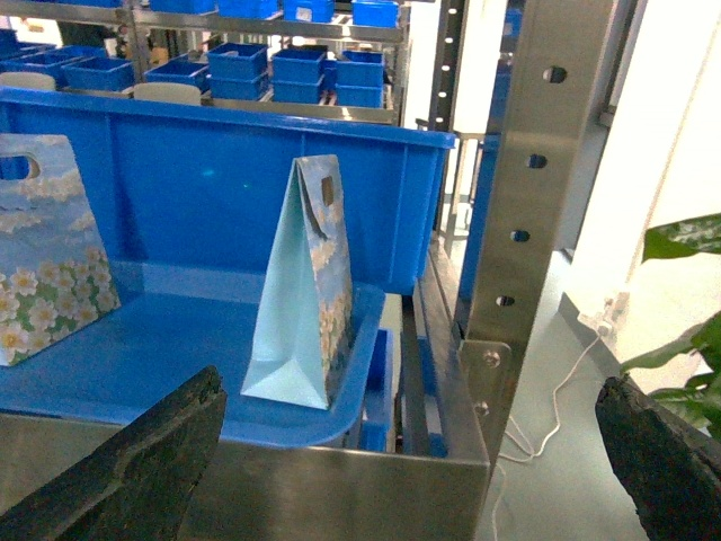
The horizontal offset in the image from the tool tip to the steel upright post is 9.7 cm to the right.
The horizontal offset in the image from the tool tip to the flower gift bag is 25.8 cm to the left.
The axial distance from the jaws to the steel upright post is 19.9 cm.
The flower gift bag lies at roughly 34.8 cm from the camera.
